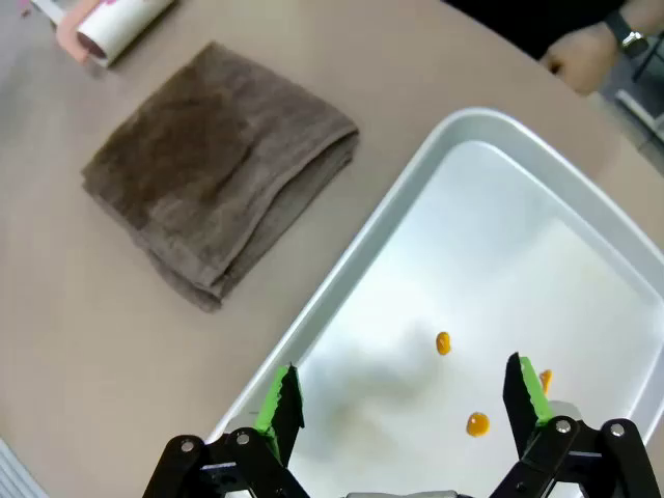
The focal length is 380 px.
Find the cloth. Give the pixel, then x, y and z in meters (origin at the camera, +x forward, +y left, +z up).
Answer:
[219,170], at (0.251, 0.074, 0.062)

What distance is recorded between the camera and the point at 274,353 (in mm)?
214

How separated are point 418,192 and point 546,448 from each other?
20.3 cm

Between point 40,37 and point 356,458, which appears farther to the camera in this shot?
point 40,37

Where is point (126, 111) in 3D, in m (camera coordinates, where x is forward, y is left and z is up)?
(0.275, 0.171, 0.127)

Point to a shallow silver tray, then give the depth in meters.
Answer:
(580, 250), 0.248 meters

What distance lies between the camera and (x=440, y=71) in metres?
0.275

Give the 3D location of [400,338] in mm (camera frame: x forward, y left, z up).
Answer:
(241, -49, -51)

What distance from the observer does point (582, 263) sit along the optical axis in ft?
0.809

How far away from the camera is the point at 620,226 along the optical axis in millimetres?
237

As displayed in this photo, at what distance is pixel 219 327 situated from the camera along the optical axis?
24.5 cm

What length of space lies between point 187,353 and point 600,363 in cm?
30.8

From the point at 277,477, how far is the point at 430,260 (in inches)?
7.84

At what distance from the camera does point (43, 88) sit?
28.7 centimetres

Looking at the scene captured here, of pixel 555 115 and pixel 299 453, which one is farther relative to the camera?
pixel 555 115

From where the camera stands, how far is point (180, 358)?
0.242 m

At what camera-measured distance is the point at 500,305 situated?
0.798 feet

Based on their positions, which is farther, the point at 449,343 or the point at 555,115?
the point at 555,115

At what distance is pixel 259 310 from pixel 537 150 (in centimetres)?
22.9
